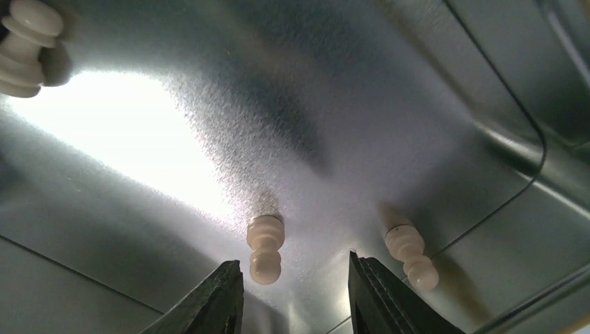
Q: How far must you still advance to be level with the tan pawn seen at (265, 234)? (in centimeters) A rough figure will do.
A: About 3cm.
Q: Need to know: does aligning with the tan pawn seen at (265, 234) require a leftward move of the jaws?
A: Yep.
